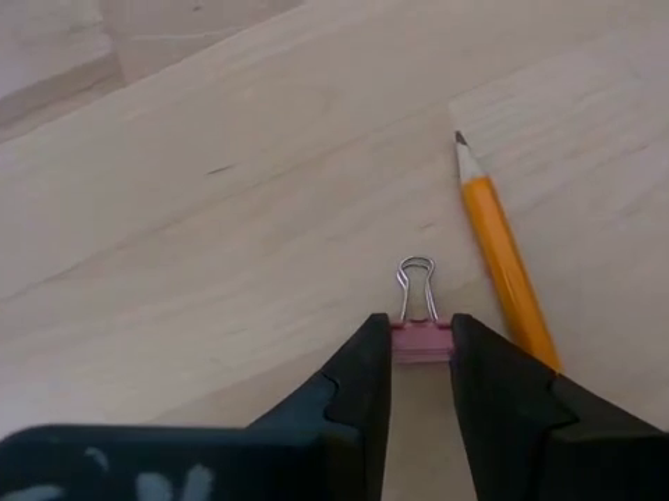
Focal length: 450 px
- Looking at this photo, would you say pixel x=590, y=451 is nearer to the camera than the small pink binder clip @ x=420, y=338? True or false?
- True
- From this vantage point, how far off is the orange-yellow pencil @ x=508, y=265 in cm? Answer in a sentence.
- From where the picture was taken, the orange-yellow pencil @ x=508, y=265 is about 10.1 centimetres away.
- At what distance from the camera does pixel x=7, y=34 appear in cm? Answer in a sentence.
- Pixel x=7, y=34 appears at a camera distance of 14.6 centimetres.
- which one is more distant pixel x=448, y=437 or pixel x=11, y=348
Answer in a sentence.
- Between pixel x=448, y=437 and pixel x=11, y=348, the more distant from the lens is pixel x=11, y=348.
- I need to know if pixel x=7, y=106 is closer than 7 centimetres to the camera. True or false?
- False
- the depth at pixel x=612, y=340 in cm? Answer in a sentence.
- From the lens, pixel x=612, y=340 is about 9.9 centimetres away.
- What's the depth to pixel x=407, y=121 in cm? Answer in a sentence.
- Pixel x=407, y=121 lies at roughly 11.7 centimetres from the camera.
